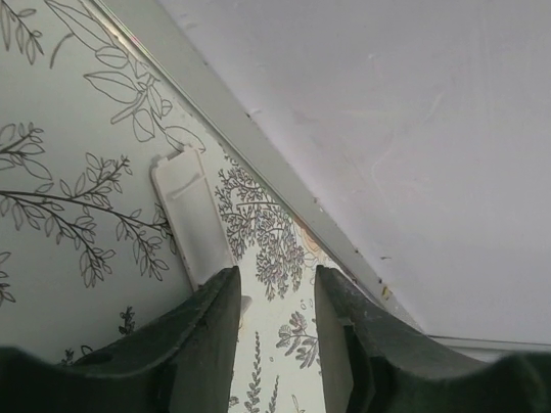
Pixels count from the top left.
Of the back wall rail at 274,145 and point 475,283, which has the smaller depth?
Answer: the back wall rail at 274,145
Of point 177,382 and point 188,280, which has the smaller depth?
Answer: point 177,382
Of point 491,336 and point 16,19, which has the smaller depth?
Answer: point 16,19
Find the distance between point 460,203 and the camera.
Answer: 248 millimeters
From where this photo was taken, how far away is point 326,245?
Answer: 263 millimeters
From point 177,382, how far is the back wall rail at 274,145?
Answer: 170 millimeters
What's the distance between point 475,283 and point 16,19?
Answer: 376 millimeters
